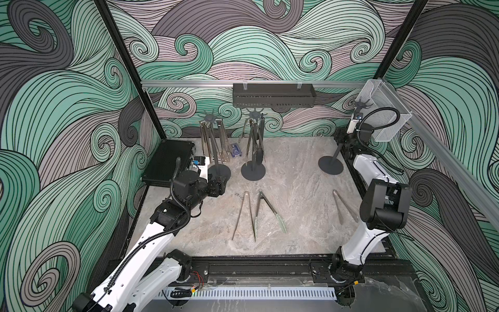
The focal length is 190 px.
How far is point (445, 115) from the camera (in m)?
0.64
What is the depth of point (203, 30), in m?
0.81
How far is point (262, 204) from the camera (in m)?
0.95
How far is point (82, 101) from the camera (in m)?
0.66
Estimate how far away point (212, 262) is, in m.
0.78
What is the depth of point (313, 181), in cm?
103.6
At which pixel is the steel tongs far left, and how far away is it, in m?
(205, 125), 0.732 m
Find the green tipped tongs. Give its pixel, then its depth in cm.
(261, 195), 96.1 cm
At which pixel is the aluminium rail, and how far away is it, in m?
(144, 84), 0.965 m
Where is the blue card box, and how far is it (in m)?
(235, 150), 1.147 m
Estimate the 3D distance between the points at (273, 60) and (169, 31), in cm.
47.4
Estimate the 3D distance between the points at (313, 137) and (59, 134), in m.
1.22
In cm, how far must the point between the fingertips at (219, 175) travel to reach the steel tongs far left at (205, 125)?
20.4
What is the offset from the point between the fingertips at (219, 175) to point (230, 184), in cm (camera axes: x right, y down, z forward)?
2.4, 7.9, 27.6
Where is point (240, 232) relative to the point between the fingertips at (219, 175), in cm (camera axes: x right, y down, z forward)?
8.1, 27.1, 11.7
